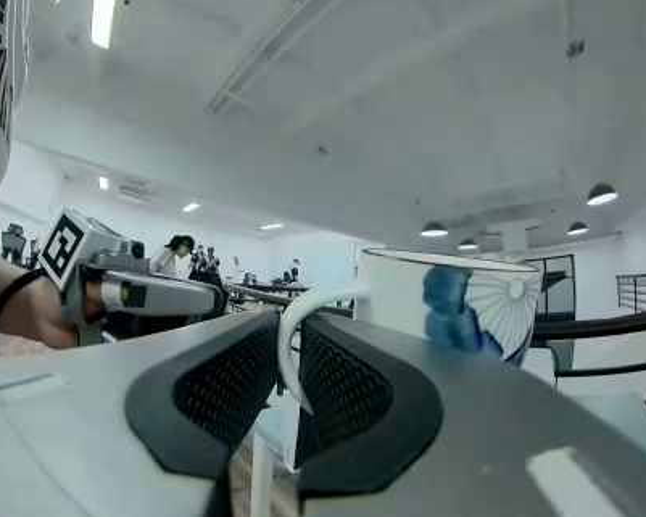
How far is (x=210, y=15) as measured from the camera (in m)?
1.413

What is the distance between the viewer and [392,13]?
1.564 metres

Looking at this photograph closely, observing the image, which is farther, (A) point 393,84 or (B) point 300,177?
(B) point 300,177

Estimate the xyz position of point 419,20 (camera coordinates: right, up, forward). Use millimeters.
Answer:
(1047, 2229, 1604)

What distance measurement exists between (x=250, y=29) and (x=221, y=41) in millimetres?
413

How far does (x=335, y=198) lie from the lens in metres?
4.690

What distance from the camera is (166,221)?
6032 mm

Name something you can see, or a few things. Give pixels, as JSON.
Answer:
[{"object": "cup", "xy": [472, 300]}]

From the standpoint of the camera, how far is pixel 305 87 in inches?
104.58

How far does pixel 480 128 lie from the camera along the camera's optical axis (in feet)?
10.712

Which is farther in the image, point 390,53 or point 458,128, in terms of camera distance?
point 458,128

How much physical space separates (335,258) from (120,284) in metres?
6.472

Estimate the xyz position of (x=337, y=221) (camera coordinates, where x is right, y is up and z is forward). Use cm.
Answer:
(29.6, 73.0, 484.8)

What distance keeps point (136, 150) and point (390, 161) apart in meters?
4.366

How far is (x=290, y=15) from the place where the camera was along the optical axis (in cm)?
139.8

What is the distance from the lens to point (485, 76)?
2.232 metres

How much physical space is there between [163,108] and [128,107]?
48.4cm

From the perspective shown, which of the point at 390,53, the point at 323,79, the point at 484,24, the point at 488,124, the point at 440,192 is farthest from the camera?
the point at 440,192
